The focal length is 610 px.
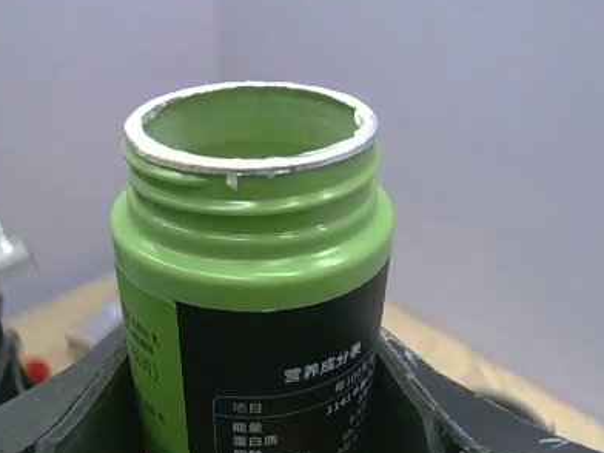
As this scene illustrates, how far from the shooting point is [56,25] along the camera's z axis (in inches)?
30.72

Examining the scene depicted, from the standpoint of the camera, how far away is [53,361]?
31.06 inches

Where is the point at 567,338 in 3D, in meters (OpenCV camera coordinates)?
(0.296, 0.125, 0.689)

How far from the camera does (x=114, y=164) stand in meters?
0.91

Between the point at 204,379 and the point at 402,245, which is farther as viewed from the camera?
the point at 402,245

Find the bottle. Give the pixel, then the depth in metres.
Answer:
(258,345), 0.091 metres

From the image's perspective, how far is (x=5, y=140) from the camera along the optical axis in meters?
0.78

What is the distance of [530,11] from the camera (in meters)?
0.60

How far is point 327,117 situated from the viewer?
4.31 inches

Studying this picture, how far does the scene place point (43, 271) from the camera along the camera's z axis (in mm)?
881

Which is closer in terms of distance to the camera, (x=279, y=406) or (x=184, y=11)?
(x=279, y=406)

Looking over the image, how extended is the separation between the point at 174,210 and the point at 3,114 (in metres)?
0.79

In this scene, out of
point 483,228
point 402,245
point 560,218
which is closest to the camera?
point 560,218

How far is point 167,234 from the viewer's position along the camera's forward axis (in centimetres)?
8.9

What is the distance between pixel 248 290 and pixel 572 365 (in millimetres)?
702

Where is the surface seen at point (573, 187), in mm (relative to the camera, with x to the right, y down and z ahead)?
(271, -39, 625)

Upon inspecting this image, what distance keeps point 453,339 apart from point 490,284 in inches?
4.46

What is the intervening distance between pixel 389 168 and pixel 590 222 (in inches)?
10.01
